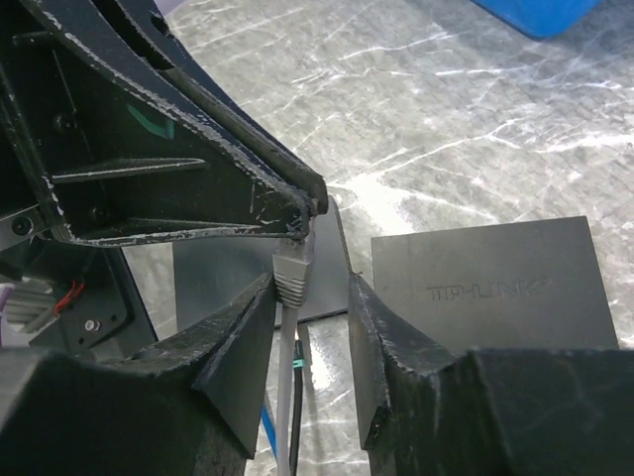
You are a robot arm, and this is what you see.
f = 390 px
The estimated depth of the plug located at (294, 266) from the camera is 5.2 in.
The vector from the spot at (477, 257) to the switch located at (485, 288) has a length of 0.9 in.
The distance between the lens and the spot at (166, 334) is 14.4 in.
A straight line from the plug located at (294, 266) to the spot at (149, 121) would be 2.5 in long.
The range from the camera to the switch located at (485, 288) is 11.2 in.
The range from the camera to the spot at (51, 263) is 14.2 in.
The camera is separated from the spot at (149, 121) by 4.6 in.
